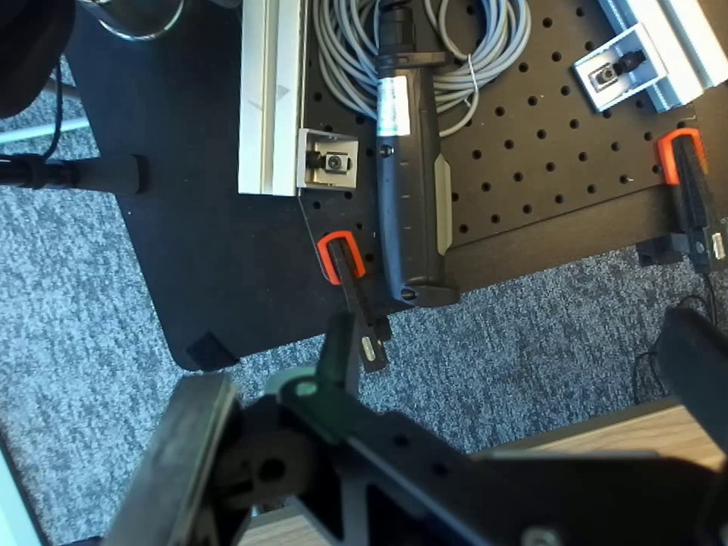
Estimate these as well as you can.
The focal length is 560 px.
The distance from the camera to the spot at pixel <240, 386> is 1.3 m.
Between the spot at pixel <720, 212> and the spot at pixel <16, 229>, the lens is nearest to the spot at pixel <720, 212>.
For the spot at pixel <411, 364> versus the spot at pixel <390, 164>, the deeper object is the spot at pixel <411, 364>.
The spot at pixel <597, 340> and the spot at pixel <390, 164> sit about 1.0 m from each other.
Along the camera's viewing axis, the spot at pixel <597, 340> is 1.2 m out.
